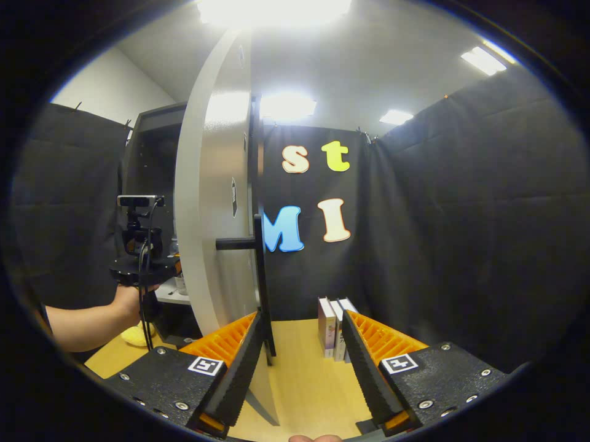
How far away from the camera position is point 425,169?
0.777 metres

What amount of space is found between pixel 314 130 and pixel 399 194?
82.8 centimetres

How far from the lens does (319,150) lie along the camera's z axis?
1.272 meters

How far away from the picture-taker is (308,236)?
3.559 feet

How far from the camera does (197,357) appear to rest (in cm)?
6.1

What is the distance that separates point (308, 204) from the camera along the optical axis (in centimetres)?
114.4

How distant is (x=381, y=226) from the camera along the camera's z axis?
1039mm

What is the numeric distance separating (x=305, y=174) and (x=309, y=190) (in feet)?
0.423

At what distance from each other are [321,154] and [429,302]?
3.946 feet

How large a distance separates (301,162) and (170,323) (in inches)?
47.69

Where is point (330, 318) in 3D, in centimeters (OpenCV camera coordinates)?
(10.1, 32.2, 49.7)

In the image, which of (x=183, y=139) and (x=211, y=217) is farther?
(x=211, y=217)

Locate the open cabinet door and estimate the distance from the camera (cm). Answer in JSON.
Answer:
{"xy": [211, 233], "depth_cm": 12.3}

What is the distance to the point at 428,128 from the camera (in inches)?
28.90

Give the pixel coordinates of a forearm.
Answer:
(85,325)

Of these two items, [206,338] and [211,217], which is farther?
[211,217]

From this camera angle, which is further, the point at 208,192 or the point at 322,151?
the point at 322,151

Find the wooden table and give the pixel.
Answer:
[306, 387]

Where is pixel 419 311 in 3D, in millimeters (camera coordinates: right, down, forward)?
(598, 494, 707)

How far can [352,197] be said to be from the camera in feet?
3.900
